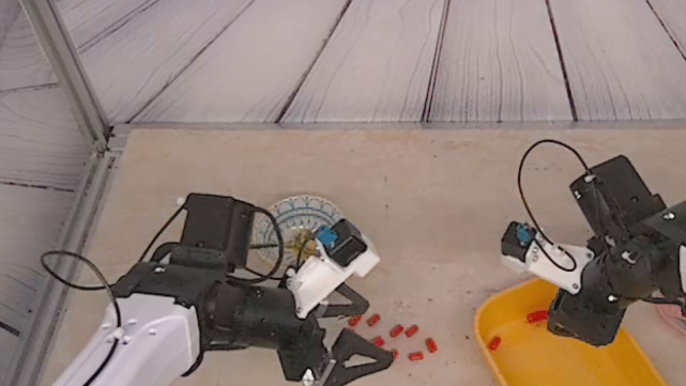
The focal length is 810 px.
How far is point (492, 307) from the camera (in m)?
0.96
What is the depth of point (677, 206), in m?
0.70
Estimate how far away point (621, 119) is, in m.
1.27
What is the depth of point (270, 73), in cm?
120.3
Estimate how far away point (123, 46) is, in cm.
116.3
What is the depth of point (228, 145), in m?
1.23
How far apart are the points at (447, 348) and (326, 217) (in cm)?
24.0
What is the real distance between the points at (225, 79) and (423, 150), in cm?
31.5
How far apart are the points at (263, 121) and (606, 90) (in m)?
0.53
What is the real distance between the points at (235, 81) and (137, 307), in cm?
67.3
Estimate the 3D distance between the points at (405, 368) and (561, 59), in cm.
50.5
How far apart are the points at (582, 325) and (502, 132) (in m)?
0.48
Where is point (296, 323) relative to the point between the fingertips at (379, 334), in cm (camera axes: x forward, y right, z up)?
-7.6, -7.0, 2.4
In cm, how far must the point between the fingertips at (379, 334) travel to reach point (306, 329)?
10.7
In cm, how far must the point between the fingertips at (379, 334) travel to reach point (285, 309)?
11.8
